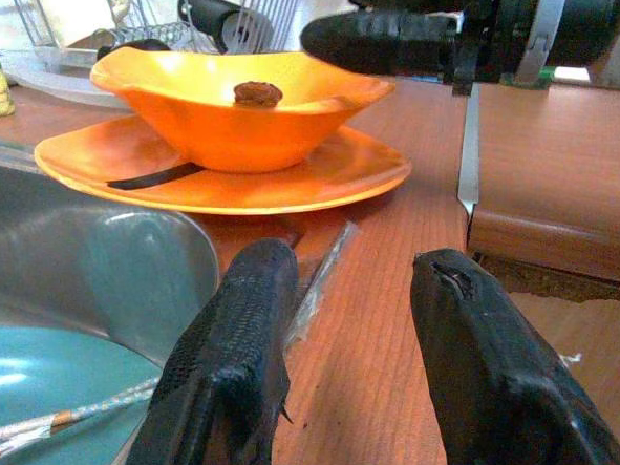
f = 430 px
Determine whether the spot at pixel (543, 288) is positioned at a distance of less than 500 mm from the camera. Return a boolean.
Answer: true
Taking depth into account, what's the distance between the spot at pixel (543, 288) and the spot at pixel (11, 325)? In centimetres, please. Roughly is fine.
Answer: approx. 43 cm
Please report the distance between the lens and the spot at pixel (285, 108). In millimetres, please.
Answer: approx. 211 mm
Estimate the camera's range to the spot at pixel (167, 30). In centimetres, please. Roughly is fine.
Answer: approx. 60 cm
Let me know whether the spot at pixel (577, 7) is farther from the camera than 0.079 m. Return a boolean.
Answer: true
